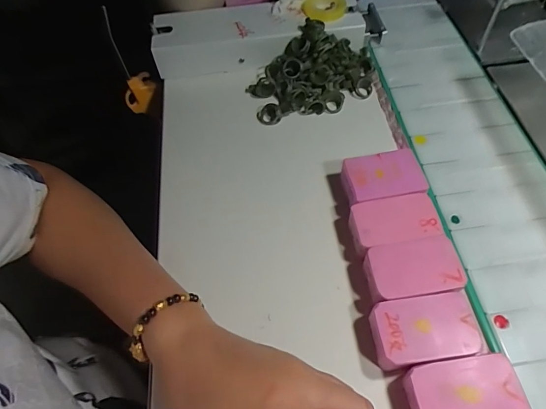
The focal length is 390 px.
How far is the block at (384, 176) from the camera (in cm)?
36.9
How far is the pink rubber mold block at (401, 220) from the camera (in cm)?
34.6
